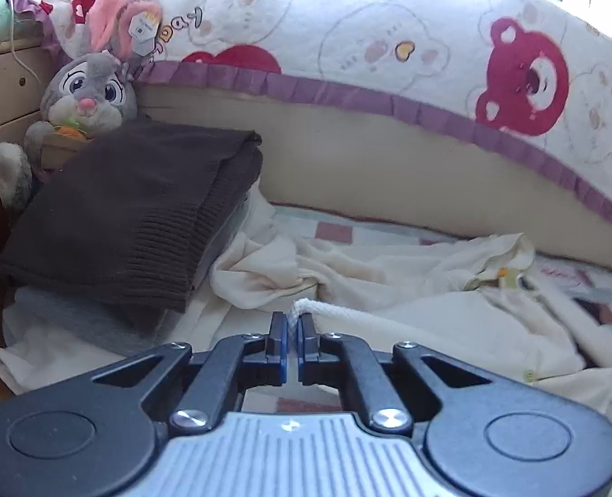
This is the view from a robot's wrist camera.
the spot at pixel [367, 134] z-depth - 62.7 centimeters
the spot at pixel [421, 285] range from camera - 54.0 centimeters
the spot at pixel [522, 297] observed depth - 46.9 centimeters
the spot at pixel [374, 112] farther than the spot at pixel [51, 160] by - 15.8 centimeters
